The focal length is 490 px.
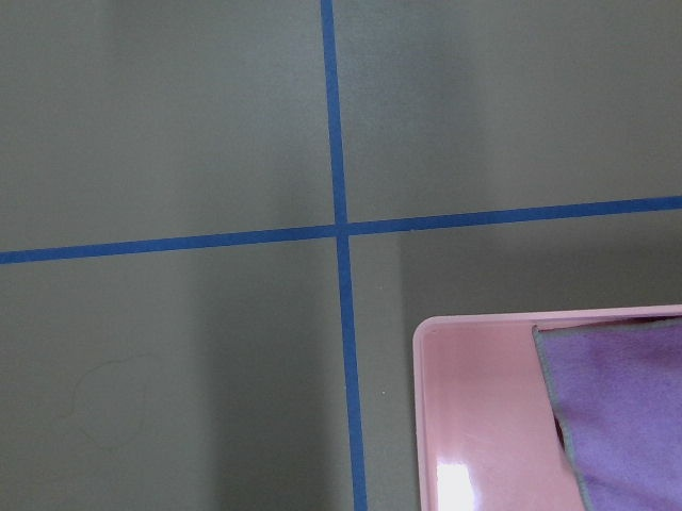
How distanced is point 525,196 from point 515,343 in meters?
0.114

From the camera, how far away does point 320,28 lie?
414mm

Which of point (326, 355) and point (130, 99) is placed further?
point (130, 99)

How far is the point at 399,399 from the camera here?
1.237 feet

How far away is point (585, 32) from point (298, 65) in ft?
0.762

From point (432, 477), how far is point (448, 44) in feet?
1.114

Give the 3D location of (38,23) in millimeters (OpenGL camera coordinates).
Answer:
(-271, 206, -438)

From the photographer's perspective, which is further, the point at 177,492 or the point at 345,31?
the point at 345,31

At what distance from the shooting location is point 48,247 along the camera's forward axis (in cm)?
41.6

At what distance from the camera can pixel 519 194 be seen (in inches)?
15.15

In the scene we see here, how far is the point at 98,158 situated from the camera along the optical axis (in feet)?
1.378

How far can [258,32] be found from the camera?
1.372 feet

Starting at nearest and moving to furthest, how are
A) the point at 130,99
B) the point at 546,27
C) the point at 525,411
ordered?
1. the point at 525,411
2. the point at 546,27
3. the point at 130,99

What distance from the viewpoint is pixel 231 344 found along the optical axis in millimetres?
393

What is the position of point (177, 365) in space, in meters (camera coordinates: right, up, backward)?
(-0.132, -0.090, -0.395)

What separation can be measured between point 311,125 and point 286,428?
244mm

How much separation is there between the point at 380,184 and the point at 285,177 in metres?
0.079

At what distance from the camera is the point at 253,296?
0.396m

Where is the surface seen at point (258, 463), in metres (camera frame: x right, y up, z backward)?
(-0.065, -0.163, -0.382)

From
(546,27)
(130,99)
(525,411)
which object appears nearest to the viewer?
(525,411)

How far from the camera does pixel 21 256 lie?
1.369 feet

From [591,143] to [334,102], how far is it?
0.206 metres

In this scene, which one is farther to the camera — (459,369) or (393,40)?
(393,40)
